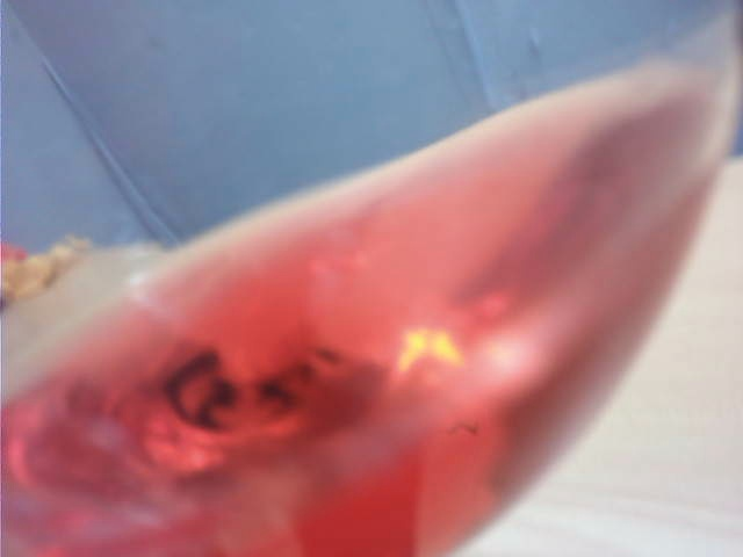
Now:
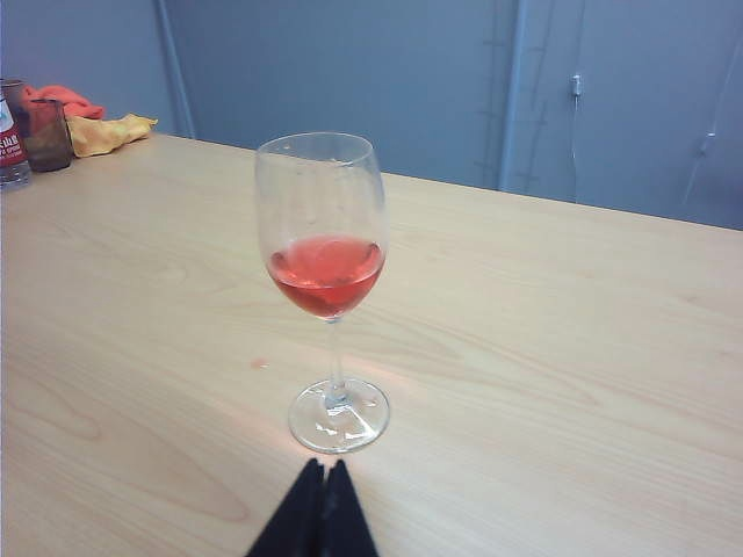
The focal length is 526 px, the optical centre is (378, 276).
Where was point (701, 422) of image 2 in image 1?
out of view
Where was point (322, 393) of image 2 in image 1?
out of view
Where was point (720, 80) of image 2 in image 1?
out of view
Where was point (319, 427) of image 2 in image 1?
out of view
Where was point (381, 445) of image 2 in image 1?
out of view
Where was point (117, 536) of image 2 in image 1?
out of view
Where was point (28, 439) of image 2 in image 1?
out of view
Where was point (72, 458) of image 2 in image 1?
out of view
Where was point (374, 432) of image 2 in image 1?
out of view
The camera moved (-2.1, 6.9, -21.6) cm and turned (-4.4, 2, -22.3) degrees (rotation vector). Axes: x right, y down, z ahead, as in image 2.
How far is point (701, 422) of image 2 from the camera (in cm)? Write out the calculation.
In image 1: out of view, so can't triangulate
Depth ~ 37.5 cm
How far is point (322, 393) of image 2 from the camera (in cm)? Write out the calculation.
In image 1: out of view, so can't triangulate
Depth ~ 40.9 cm
